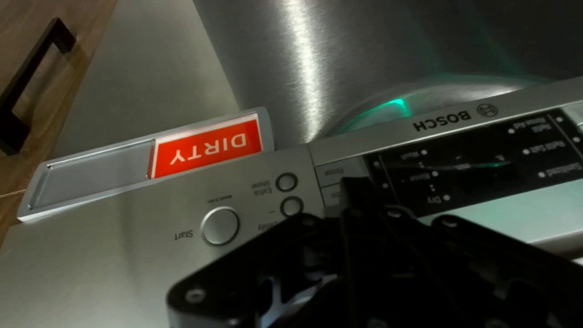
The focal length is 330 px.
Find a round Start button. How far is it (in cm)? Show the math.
Pixel: (221, 226)
Edges: (201, 229), (239, 223)
Size in the image = √((239 - 201)² + (229 - 223)²) = 38 px
True size ≈ 2.2 cm
Distance from the camera = focal length × true size / size in the image = 330 × 2.2 / 38 = 19.1 cm
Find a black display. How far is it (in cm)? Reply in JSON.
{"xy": [473, 160], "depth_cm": 18.7}
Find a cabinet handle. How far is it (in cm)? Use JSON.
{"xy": [27, 69], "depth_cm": 35.5}
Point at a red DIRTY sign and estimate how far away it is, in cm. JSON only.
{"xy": [207, 148], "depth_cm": 23.7}
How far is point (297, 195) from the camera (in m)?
0.19
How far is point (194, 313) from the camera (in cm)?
7.9
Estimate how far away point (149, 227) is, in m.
0.20
